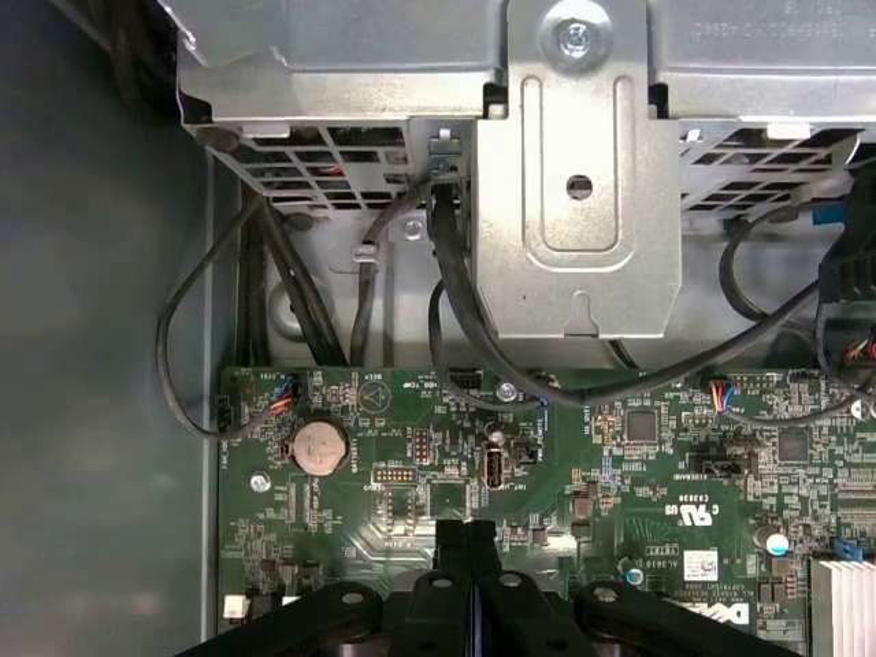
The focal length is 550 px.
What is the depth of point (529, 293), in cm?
12.7
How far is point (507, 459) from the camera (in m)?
0.208
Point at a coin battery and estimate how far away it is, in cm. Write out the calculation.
Pixel: (320, 446)
Edges: (289, 448), (348, 448)
Size in pixels = 348 - 289 = 59 px
Actual size ~ 2.3 cm
Distance = focal length * actual size / size in pixels = 550 * 2.3 / 59 = 21.4 cm
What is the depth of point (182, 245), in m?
0.185
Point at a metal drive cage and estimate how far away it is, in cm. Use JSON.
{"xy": [574, 164], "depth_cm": 12.8}
